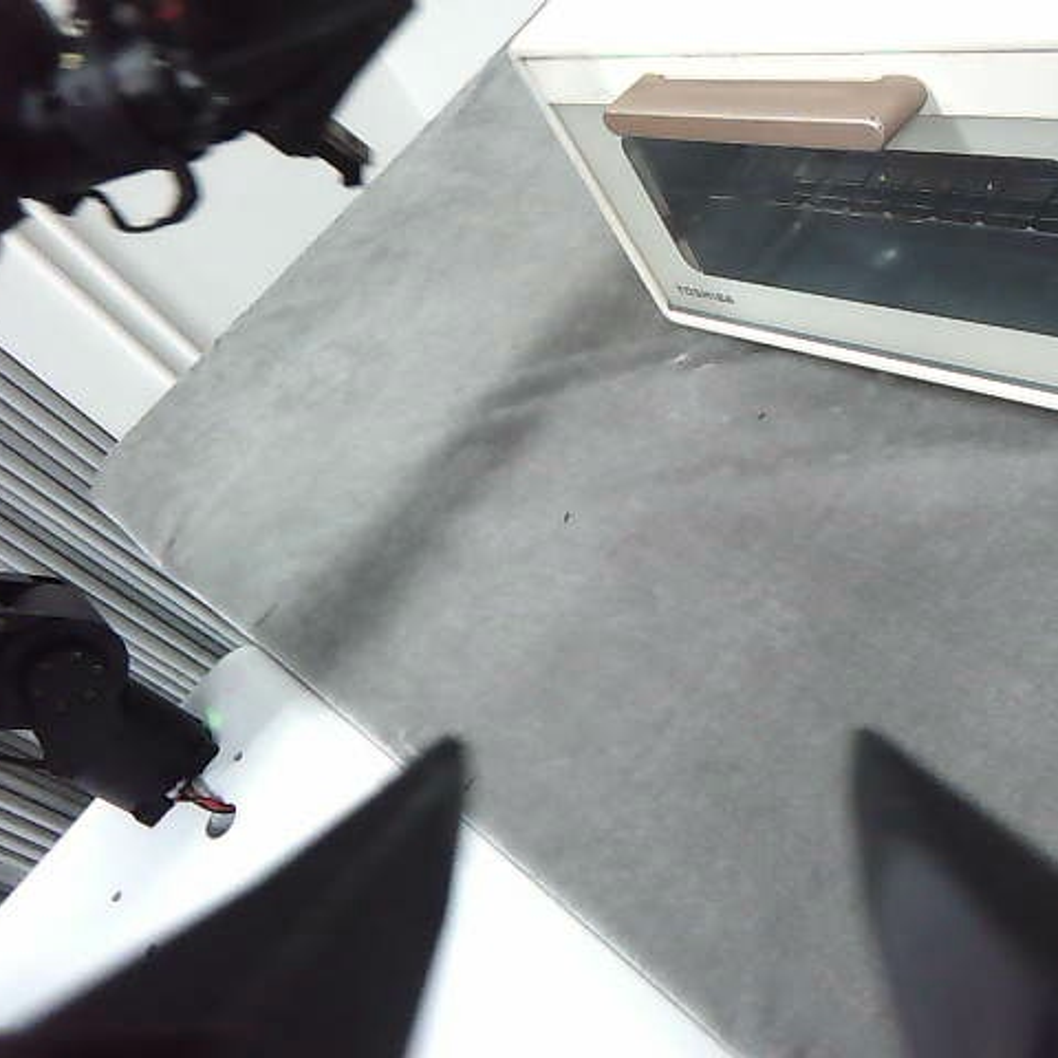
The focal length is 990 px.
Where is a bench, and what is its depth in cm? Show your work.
Position in the image: (812, 598)
Opposite edges: (621, 943), (905, 381)
Span in pixels = √((905 − 621)² + (943 − 381)²) = 630 px
Real span ≈ 30.1 cm
Depth = focal length × real span ÷ span in pixels = 990 × 30.1 ÷ 630 = 47.3 cm
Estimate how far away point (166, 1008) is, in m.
0.069
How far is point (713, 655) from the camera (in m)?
0.466
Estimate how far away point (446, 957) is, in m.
0.435
